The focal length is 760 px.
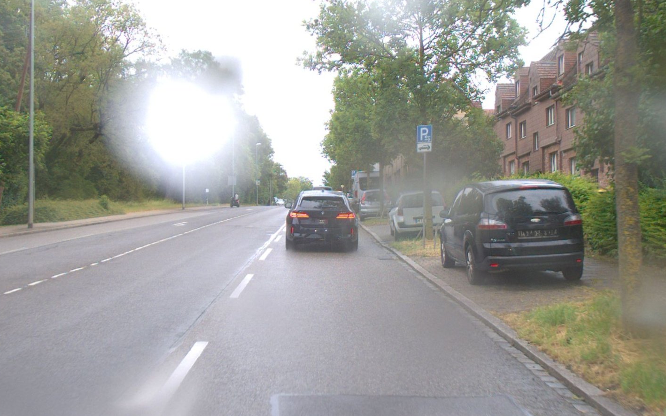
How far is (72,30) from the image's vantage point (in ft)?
195

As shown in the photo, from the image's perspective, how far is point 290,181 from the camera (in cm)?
1878

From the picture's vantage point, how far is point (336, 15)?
769 inches

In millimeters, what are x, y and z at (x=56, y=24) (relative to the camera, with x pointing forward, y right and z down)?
(59739, -21974, -13889)

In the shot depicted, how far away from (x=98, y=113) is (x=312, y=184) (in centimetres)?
4514

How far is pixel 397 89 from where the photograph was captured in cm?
2066

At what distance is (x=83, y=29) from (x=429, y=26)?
153ft

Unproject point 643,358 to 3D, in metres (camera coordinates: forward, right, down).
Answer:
(6.18, 2.50, 1.16)

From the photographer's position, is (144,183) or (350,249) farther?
(144,183)

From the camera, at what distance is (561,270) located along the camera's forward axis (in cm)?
1251

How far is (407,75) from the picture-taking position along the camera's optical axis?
19440 mm

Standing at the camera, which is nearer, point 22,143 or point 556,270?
point 556,270

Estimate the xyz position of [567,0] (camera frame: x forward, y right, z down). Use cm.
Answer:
(851, 263, -222)

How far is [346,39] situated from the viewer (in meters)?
19.4

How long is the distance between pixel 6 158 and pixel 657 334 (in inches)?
1215

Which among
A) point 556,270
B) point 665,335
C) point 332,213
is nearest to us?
point 665,335

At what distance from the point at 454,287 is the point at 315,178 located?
715cm

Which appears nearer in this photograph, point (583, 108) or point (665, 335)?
point (665, 335)

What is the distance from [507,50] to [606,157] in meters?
4.81

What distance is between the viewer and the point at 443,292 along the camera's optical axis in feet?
39.1

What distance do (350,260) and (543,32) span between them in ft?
29.9

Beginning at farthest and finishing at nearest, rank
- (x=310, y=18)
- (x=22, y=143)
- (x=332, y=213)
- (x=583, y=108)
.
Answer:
(x=22, y=143) → (x=310, y=18) → (x=332, y=213) → (x=583, y=108)

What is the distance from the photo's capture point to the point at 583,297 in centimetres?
1070
